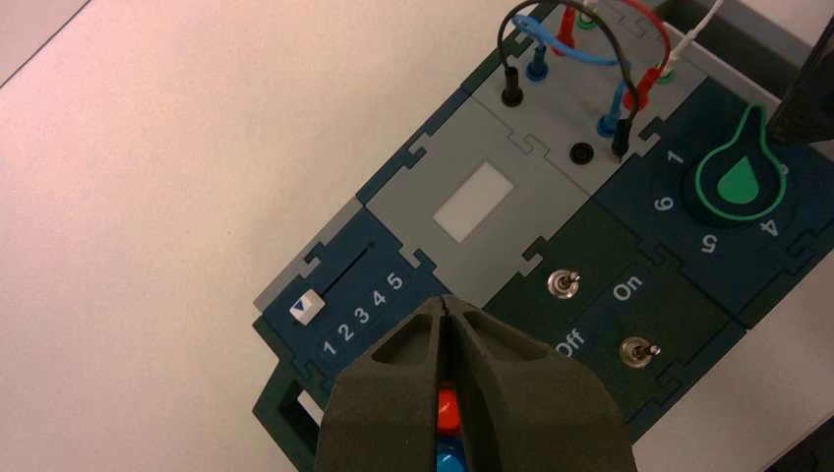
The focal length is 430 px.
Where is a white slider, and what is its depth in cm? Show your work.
Location: (306, 307)
Edge pixels: (295, 319), (319, 295)
Apparent size = sqrt((319 - 295)^2 + (319 - 295)^2) = 34 px
Actual size ≈ 2.1 cm
Distance from the camera = focal length * actual size / apparent size = 430 * 2.1 / 34 = 26.6 cm
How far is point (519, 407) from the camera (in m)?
0.072
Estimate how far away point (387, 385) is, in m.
0.079
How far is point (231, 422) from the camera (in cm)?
37.0
